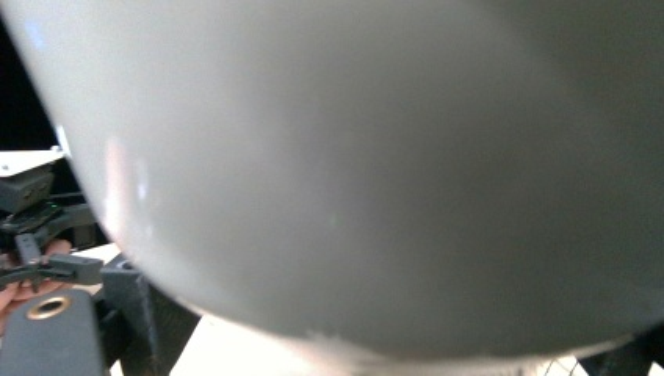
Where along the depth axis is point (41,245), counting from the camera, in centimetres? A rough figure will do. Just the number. 30
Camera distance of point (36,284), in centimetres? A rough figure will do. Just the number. 30
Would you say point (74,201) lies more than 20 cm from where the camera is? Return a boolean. True
